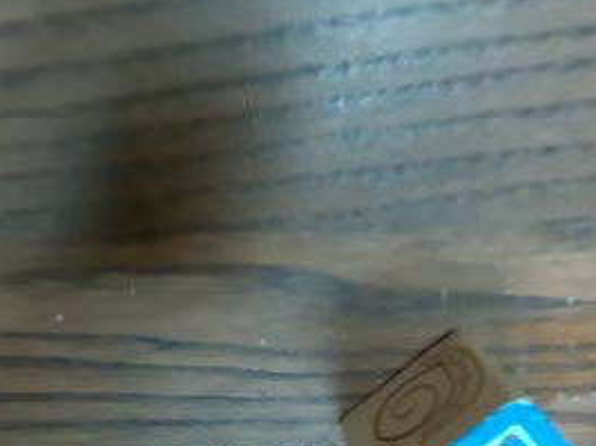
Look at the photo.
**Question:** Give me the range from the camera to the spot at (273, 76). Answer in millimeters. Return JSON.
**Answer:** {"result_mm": 128}

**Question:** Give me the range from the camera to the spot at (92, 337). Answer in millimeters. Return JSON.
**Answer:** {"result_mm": 131}

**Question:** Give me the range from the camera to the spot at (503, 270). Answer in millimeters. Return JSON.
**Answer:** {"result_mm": 137}

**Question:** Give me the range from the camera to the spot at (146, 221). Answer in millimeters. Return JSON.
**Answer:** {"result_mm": 129}

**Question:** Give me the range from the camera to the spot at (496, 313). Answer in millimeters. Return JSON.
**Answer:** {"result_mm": 138}

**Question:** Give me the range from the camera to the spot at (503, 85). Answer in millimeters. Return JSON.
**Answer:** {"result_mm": 132}

